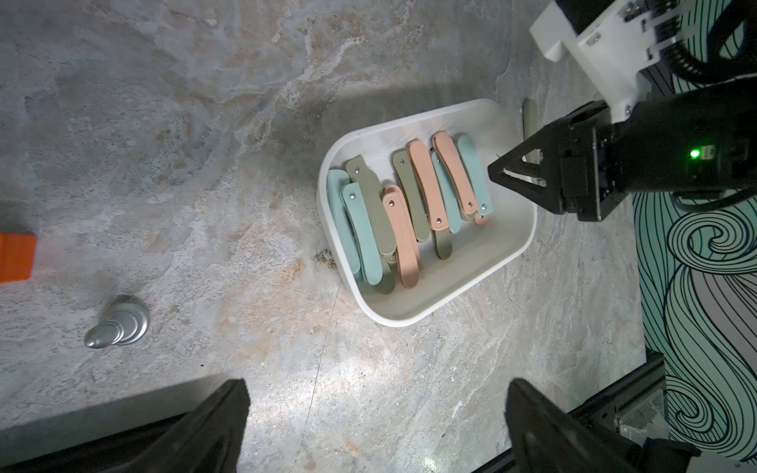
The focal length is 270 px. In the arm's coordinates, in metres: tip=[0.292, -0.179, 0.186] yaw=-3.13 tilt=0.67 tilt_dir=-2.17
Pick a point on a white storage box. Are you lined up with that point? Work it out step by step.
White storage box: at (487, 245)
Where the gripper would land if lowered vertically: (298, 308)
Error right in the image ≈ 0.223 m
Error up in the image ≈ 0.060 m
Image right, in the arm's axes = (cos(yaw), sin(yaw)) = (cos(-3.13), sin(-3.13)) = (-1.000, -0.012)
Image up, in the arm's axes = (-sin(yaw), cos(yaw)) = (0.012, -1.000)
Move = error right × image right + error up × image up = 0.223 × (-1.000, -0.012) + 0.060 × (0.012, -1.000) = (-0.222, -0.063) m
New position = tip + move = (0.292, -0.179) + (-0.222, -0.063) = (0.070, -0.242) m
Length of the move = √((-0.222)² + (-0.063)²) = 0.231 m
Lined up (within 0.02 m)? 0.231 ≥ 0.02, so no
